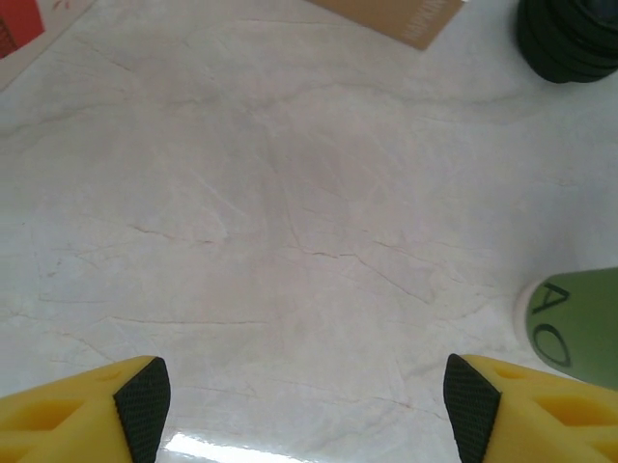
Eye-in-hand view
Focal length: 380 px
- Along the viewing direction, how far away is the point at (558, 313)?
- roughly 22.6 centimetres
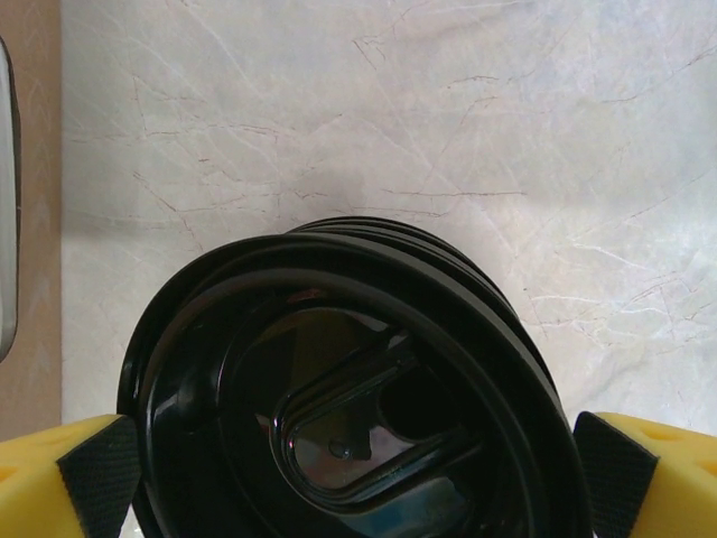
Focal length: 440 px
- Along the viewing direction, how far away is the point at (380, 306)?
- roughly 7.8 centimetres
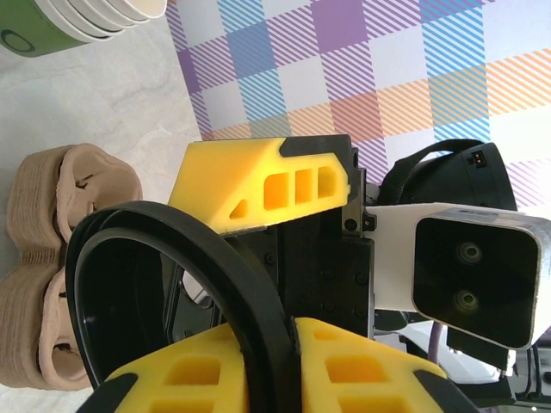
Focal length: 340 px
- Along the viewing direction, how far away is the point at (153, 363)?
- roughly 6.6 centimetres
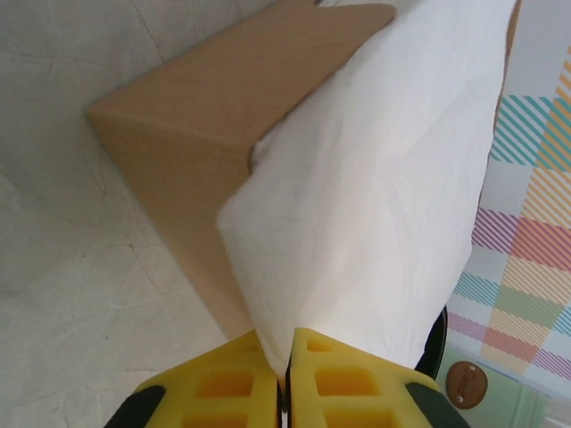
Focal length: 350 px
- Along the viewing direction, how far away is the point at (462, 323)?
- roughly 74.1 centimetres
